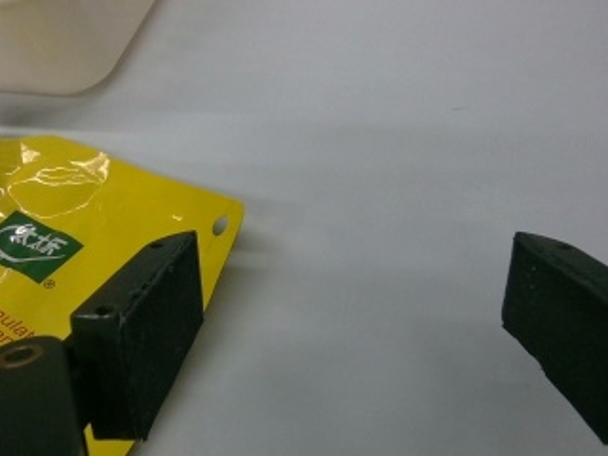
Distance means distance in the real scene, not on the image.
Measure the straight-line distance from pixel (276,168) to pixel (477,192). 0.075 m
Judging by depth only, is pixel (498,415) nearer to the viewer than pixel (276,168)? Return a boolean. true
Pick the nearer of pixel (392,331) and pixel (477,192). pixel (392,331)
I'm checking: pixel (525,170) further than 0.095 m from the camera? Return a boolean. true
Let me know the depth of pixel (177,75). 0.192 m
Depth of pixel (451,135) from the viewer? 0.161 m
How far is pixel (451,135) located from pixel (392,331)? 0.083 m
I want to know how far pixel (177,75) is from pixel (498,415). 0.184 m
